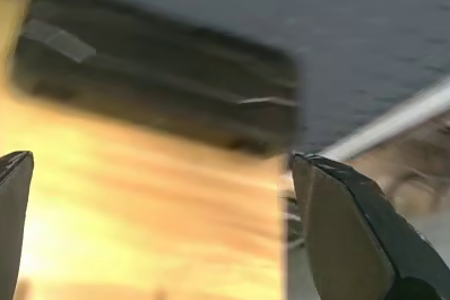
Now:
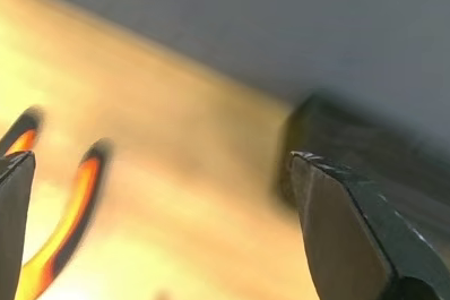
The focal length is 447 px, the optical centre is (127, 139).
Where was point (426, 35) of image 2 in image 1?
out of view
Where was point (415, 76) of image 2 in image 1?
out of view
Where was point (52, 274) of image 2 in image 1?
out of view
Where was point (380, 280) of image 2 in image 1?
on the gripper
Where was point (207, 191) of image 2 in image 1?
out of view
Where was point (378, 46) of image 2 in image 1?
out of view
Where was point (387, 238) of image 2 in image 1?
on the gripper
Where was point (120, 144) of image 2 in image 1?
out of view
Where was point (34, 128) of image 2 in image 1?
out of view
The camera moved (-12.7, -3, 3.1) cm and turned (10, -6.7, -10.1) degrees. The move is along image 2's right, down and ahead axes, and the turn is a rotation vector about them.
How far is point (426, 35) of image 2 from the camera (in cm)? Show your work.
Match in image 1: out of view, so can't triangulate
Estimated depth ≈ 22.7 cm
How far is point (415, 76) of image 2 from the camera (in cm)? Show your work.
Match in image 1: out of view, so can't triangulate
Estimated depth ≈ 24.6 cm
